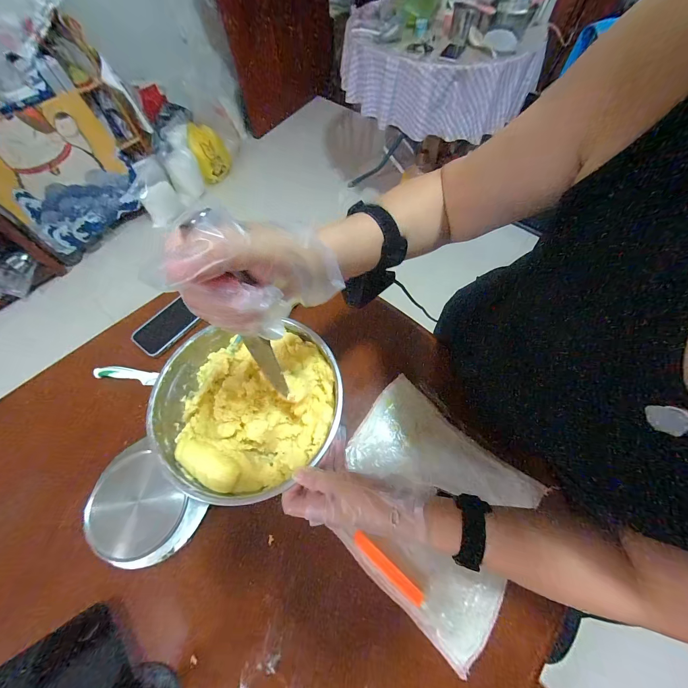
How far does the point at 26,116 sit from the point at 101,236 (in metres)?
0.54

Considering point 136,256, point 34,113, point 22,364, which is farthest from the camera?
point 136,256

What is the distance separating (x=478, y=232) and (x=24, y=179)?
1966 millimetres

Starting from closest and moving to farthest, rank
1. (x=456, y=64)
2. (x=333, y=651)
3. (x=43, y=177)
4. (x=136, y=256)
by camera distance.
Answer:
(x=333, y=651) → (x=456, y=64) → (x=43, y=177) → (x=136, y=256)

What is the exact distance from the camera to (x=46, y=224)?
4.618 ft

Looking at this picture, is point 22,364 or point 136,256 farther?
point 136,256

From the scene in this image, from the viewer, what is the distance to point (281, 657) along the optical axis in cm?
35.9

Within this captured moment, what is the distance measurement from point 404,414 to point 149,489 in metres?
0.40

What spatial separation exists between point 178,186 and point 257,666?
2092mm

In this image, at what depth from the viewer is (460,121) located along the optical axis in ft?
4.10

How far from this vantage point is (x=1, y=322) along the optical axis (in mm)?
1429

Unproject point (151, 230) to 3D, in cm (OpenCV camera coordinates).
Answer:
(-120.5, -70.8, 180.9)

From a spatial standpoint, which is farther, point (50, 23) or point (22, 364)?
point (22, 364)

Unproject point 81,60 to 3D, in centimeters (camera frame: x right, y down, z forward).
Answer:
(-111.7, -120.7, 123.3)

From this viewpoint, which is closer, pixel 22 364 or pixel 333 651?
pixel 333 651

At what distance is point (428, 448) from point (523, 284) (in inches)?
10.99

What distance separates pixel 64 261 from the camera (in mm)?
1525

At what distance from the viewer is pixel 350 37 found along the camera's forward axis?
1.18 m

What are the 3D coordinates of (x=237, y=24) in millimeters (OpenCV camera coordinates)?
(-554, -1661, 1506)

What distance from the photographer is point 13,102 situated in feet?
3.85

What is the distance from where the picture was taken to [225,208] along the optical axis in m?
2.03

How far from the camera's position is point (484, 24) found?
1078 mm

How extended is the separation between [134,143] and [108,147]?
0.14 metres
